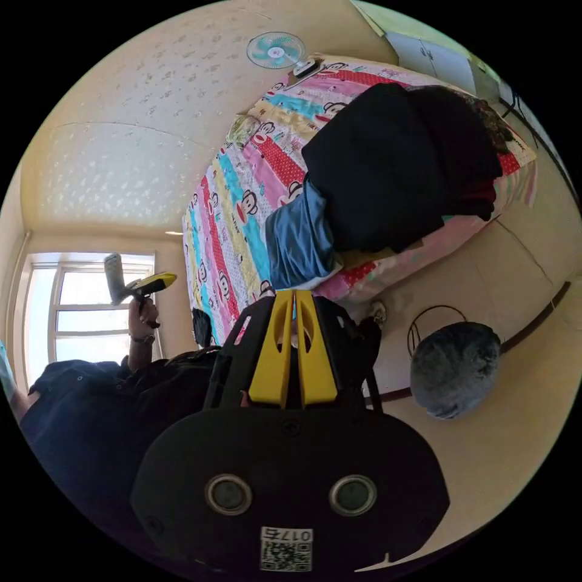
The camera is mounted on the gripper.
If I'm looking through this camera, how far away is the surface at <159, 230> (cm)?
183.0
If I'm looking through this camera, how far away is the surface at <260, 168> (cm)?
81.6
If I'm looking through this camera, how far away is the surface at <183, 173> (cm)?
129.5
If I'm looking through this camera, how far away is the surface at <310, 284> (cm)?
47.7
